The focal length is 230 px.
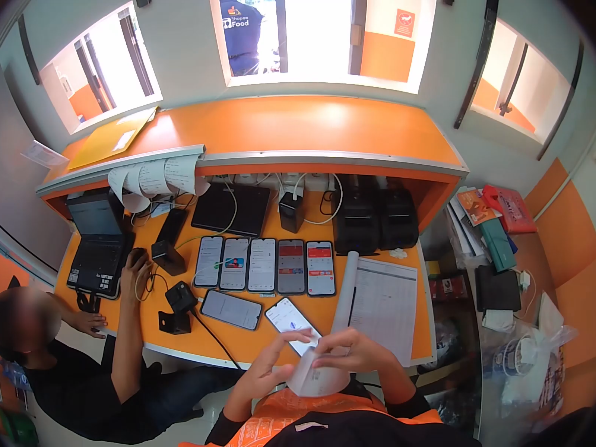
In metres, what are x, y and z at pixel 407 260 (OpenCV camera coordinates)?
(0.337, 0.112, 0.645)

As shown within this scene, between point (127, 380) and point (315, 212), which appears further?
point (315, 212)

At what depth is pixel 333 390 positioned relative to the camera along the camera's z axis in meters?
0.301

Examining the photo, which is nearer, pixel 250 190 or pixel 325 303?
pixel 325 303

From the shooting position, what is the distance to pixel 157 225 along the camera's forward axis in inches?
28.43

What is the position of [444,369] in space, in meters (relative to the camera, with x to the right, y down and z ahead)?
(0.838, 0.803, 0.895)

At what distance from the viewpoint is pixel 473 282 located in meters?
0.618

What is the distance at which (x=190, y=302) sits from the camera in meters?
0.541

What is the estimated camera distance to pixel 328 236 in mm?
700

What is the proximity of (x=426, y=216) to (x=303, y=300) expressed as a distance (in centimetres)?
43.4

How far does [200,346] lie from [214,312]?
104mm

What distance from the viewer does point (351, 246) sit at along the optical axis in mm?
636

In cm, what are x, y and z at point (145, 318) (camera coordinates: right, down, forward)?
(-44.9, 28.0, 52.9)

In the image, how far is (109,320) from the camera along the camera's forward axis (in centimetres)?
90.1

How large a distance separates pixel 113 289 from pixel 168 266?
24.9cm

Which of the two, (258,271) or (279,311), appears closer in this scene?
(279,311)

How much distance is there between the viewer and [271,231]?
701 millimetres

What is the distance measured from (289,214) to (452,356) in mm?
1213

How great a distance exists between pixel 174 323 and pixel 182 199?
0.467 meters

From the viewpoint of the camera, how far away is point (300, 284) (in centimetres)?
61.2

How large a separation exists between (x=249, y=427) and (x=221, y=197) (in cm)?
64.3
